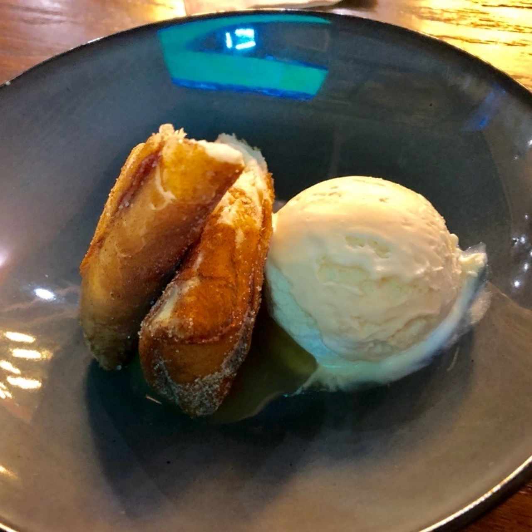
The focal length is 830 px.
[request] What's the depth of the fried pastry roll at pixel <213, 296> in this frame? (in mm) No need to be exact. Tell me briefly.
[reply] 214 millimetres, roughly.
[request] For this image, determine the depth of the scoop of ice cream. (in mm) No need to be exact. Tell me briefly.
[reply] About 231 millimetres from the camera.
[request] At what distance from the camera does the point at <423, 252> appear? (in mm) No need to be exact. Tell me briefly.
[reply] Somewhere near 232 millimetres.
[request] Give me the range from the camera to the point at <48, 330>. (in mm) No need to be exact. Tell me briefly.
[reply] That's 249 millimetres.
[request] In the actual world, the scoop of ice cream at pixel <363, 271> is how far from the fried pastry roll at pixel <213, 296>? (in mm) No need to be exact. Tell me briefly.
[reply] ~45 millimetres
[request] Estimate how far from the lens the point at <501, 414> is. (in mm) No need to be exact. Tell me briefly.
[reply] Looks like 212 millimetres.
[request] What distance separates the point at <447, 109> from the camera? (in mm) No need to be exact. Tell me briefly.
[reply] Looks like 268 millimetres.
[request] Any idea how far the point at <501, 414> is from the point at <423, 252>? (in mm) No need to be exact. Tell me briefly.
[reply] Close to 49 millimetres.
